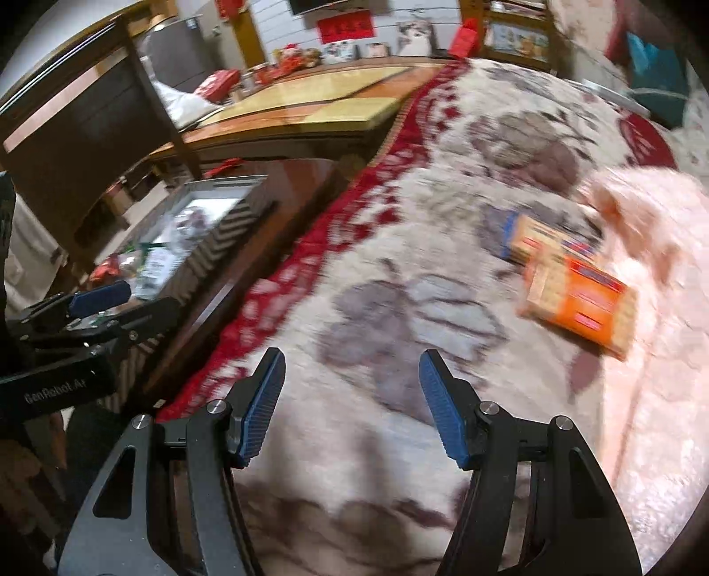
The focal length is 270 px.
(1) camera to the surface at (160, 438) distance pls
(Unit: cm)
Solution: about 5.6cm
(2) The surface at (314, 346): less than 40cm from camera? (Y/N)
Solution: Y
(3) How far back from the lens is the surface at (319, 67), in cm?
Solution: about 152.4cm
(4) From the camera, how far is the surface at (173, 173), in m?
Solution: about 1.081m
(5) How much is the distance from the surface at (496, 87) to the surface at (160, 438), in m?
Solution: about 0.529m
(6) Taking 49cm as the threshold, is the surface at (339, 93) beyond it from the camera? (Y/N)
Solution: Y
